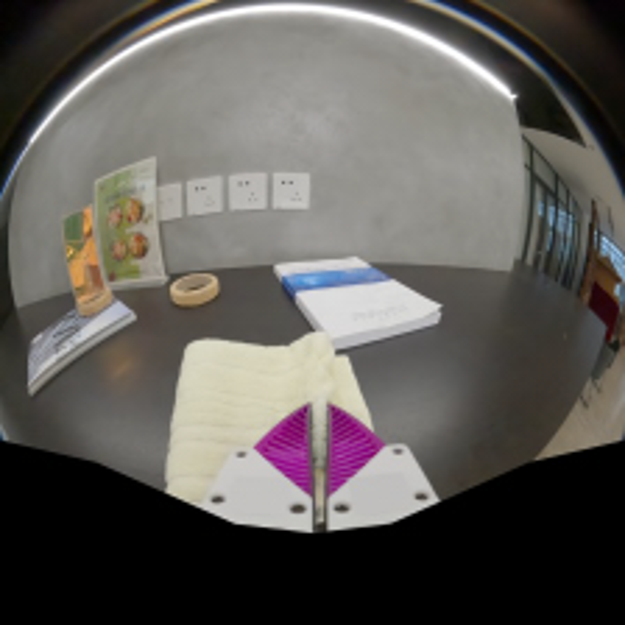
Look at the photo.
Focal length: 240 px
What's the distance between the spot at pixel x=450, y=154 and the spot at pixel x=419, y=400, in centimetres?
70.6 centimetres.
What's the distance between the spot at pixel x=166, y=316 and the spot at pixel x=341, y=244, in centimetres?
44.5 centimetres.
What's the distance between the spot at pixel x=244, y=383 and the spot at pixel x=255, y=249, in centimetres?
43.4 centimetres.
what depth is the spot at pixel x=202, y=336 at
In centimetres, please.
33.3 centimetres.
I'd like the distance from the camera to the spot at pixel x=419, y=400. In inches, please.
9.5 inches.
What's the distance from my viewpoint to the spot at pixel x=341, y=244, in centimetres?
60.8 centimetres.
